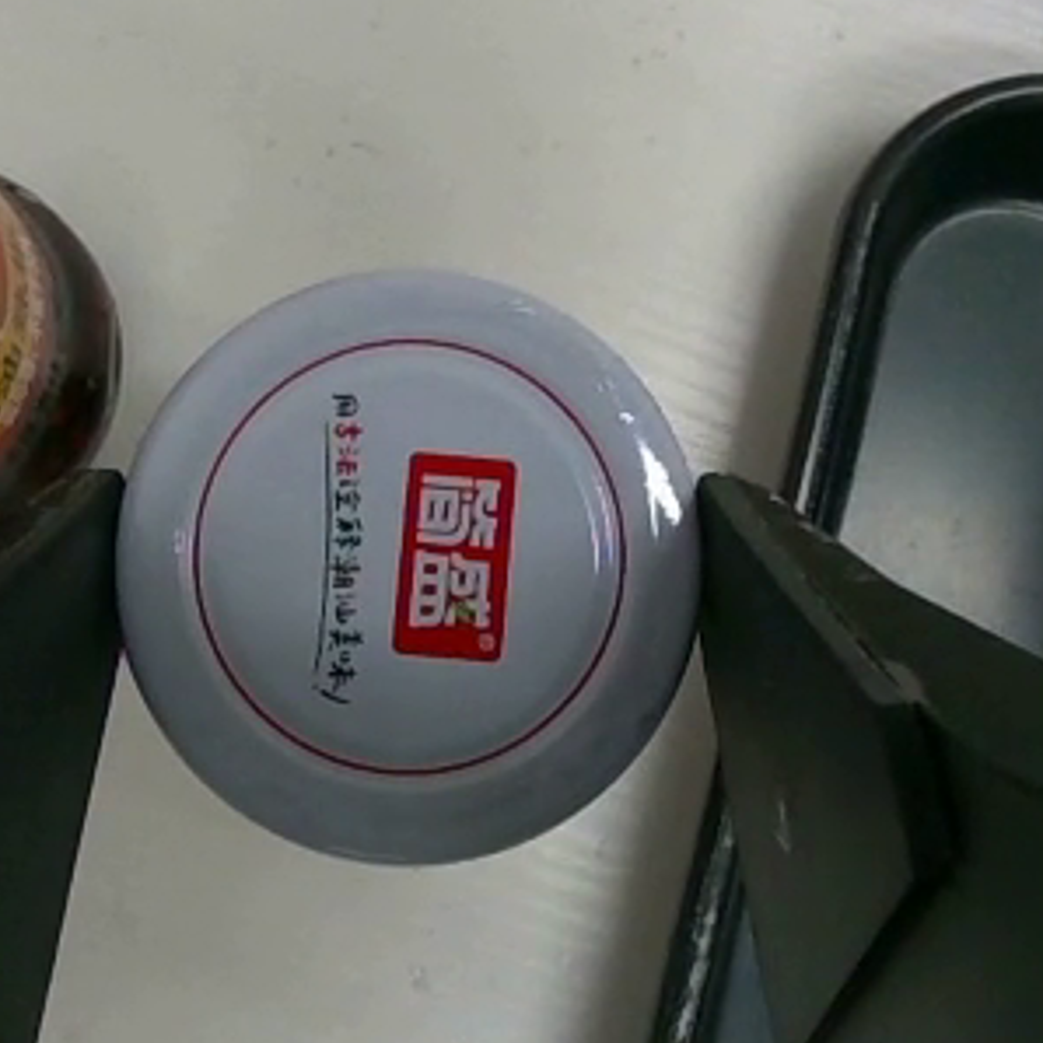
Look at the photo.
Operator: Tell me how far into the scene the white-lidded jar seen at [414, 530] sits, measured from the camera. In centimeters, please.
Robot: 13.5
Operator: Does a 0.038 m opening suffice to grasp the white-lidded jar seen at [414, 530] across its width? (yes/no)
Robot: no
